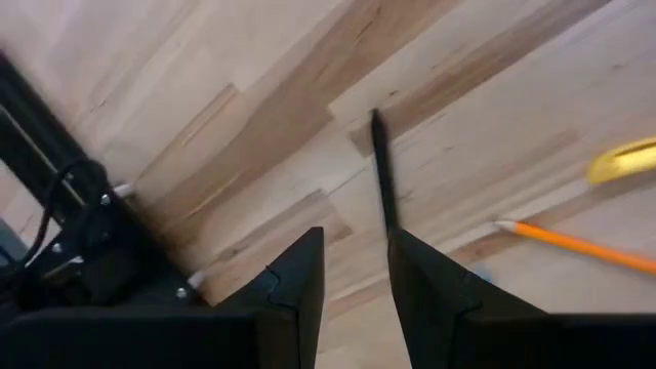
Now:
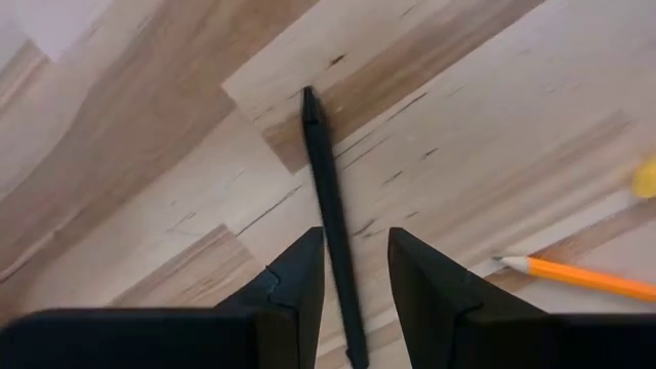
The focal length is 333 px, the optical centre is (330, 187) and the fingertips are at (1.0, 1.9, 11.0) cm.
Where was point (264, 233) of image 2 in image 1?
[344, 195]
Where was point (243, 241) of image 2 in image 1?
[331, 199]
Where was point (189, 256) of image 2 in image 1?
[299, 206]
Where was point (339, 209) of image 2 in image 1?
[391, 182]
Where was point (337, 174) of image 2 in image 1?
[391, 160]
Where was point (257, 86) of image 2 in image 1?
[348, 107]
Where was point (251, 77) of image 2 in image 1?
[345, 102]
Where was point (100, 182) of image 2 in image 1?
[253, 159]
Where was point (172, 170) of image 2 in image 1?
[294, 155]
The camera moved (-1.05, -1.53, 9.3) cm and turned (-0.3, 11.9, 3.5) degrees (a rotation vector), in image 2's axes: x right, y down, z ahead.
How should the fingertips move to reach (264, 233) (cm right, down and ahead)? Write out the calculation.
Same point in image 1: (344, 195)
Lens distortion: small
With the camera's turn undone = (344, 195) rotated by (0.3, -11.9, -3.5) degrees = (275, 195)
Disparity in y = 195 - 233 = -38 px
Pixels from centre = 195 - 187 = 8 px
Depth = (focal length * move down - pixels from centre * move ahead) / disparity = (333 * (-1.53) - 8 * 9.3) / (-38) = (-509.49 - 74.4) / (-38) = -583.89 / (-38) = 15.4 cm
Right of the camera = (x - centre x) * depth / focal length = (264 - 330) * 15.4 / 333 = -3.1 cm
Down from the camera = (y - centre y) * depth / focal length = (233 - 187) * 15.4 / 333 = 2.1 cm
From the fingertips = (right, down, depth) - fingertips = (-3.1, 2.1, 15.4) - (1.0, 1.9, 11.0) = (-4.1, 0.2, 4.4) cm
Between the fingers? no
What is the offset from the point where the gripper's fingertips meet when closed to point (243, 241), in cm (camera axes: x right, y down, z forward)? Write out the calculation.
Same point in image 1: (331, 199)
Lens distortion: small
With the camera's turn undone = (331, 199) rotated by (0.3, -11.9, -3.5) degrees = (262, 200)
Disparity in y = 200 - 241 = -41 px
Pixels from centre = 200 - 187 = 13 px
Depth = (focal length * move down - pixels from centre * move ahead) / disparity = (333 * (-1.53) - 13 * 9.3) / (-41) = (-509.49 - 120.9) / (-41) = -630.39 / (-41) = 15.4 cm
Right of the camera = (x - centre x) * depth / focal length = (243 - 330) * 15.4 / 333 = -4.0 cm
Down from the camera = (y - centre y) * depth / focal length = (241 - 187) * 15.4 / 333 = 2.5 cm
From the fingertips = (right, down, depth) - fingertips = (-4.0, 2.5, 15.4) - (1.0, 1.9, 11.0) = (-5.0, 0.6, 4.4) cm
Between the fingers? no
